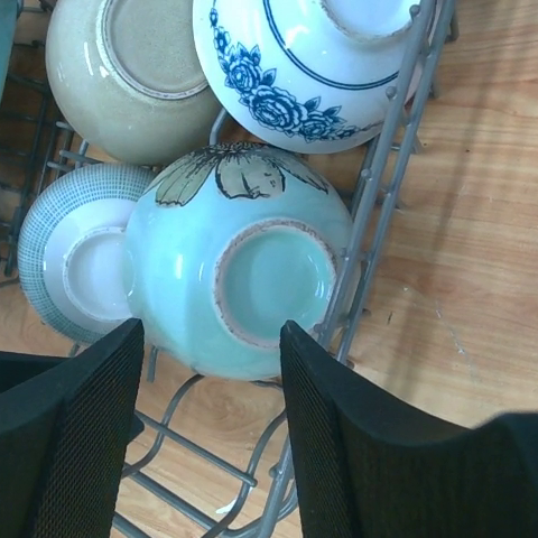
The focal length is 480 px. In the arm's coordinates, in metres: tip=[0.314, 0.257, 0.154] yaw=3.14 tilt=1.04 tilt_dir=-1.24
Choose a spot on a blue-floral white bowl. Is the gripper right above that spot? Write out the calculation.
Blue-floral white bowl: at (298, 56)
Where the gripper would land: (267, 325)
Error right in the image ≈ 0.013 m
Error up in the image ≈ 0.105 m
Image right, in the arm's axes = (cos(yaw), sin(yaw)) = (cos(3.14), sin(3.14)) = (-1.000, 0.002)
Image up, in the arm's axes = (-sin(yaw), cos(yaw)) = (-0.002, -1.000)
Move = error right × image right + error up × image up = 0.013 × (-1.000, 0.002) + 0.105 × (-0.002, -1.000) = (-0.013, -0.105) m
Target = tip + move = (0.314, 0.257) + (-0.013, -0.105) = (0.301, 0.152) m
Distance to move = √((-0.013)² + (-0.105)²) = 0.106 m
Lined up (within 0.02 m)? 0.106 ≥ 0.02, so no
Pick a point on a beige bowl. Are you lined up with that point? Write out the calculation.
Beige bowl: at (137, 101)
Where the gripper would land: (267, 325)
Error right in the image ≈ -0.068 m
Error up in the image ≈ 0.104 m
Image right, in the arm's axes = (cos(yaw), sin(yaw)) = (cos(3.14), sin(3.14)) = (-1.000, 0.002)
Image up, in the arm's axes = (-sin(yaw), cos(yaw)) = (-0.002, -1.000)
Move = error right × image right + error up × image up = -0.068 × (-1.000, 0.002) + 0.104 × (-0.002, -1.000) = (0.068, -0.104) m
Target = tip + move = (0.314, 0.257) + (0.068, -0.104) = (0.382, 0.153) m
Distance to move = √(0.068² + (-0.104)²) = 0.124 m
Lined up (within 0.02 m)? 0.124 ≥ 0.02, so no
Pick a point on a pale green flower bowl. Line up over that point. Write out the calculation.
Pale green flower bowl: at (239, 229)
Where the gripper would land: (267, 325)
Error right in the image ≈ -0.008 m
Error up in the image ≈ 0.036 m
Image right, in the arm's axes = (cos(yaw), sin(yaw)) = (cos(3.14), sin(3.14)) = (-1.000, 0.002)
Image up, in the arm's axes = (-sin(yaw), cos(yaw)) = (-0.002, -1.000)
Move = error right × image right + error up × image up = -0.008 × (-1.000, 0.002) + 0.036 × (-0.002, -1.000) = (0.008, -0.036) m
Target = tip + move = (0.314, 0.257) + (0.008, -0.036) = (0.322, 0.221) m
Distance to move = √(0.008² + (-0.036)²) = 0.037 m
Already lined up (within 0.02 m)? 0.037 ≥ 0.02, so no
